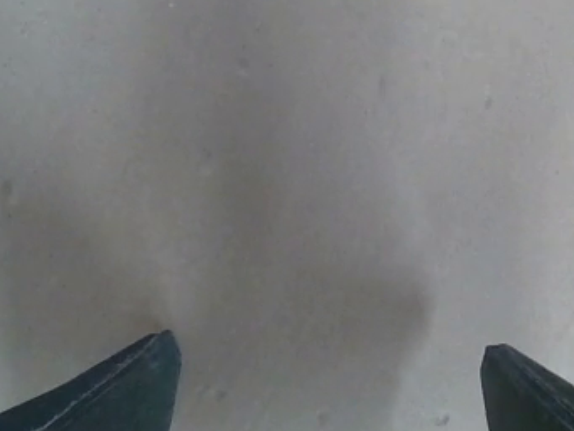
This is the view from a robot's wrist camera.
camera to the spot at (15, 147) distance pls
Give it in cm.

About 14.0 cm.

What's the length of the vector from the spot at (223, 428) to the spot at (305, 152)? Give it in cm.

About 6.9 cm.

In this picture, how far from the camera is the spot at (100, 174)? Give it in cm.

About 14.5 cm.

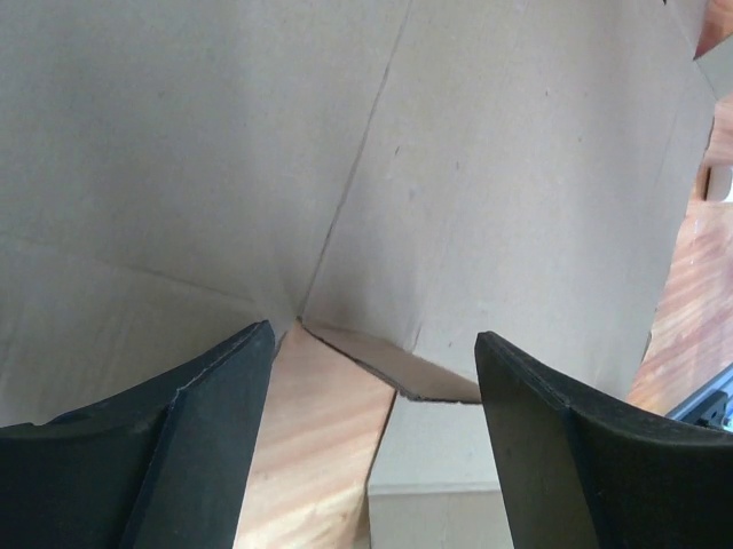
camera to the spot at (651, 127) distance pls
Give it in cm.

About 30.4 cm.

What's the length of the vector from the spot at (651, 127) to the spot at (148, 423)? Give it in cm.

About 34.9 cm.

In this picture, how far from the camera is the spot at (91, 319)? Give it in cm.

About 12.1 cm.

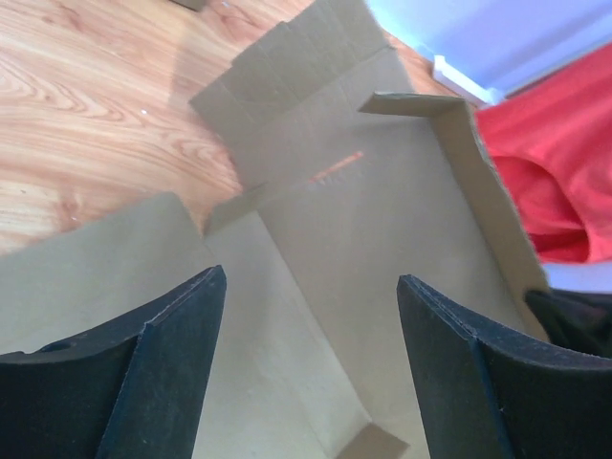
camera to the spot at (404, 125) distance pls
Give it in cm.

About 29.1 cm.

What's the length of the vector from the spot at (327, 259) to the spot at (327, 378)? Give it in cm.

About 12.9 cm.

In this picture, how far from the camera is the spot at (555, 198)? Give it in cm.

About 59.8 cm.

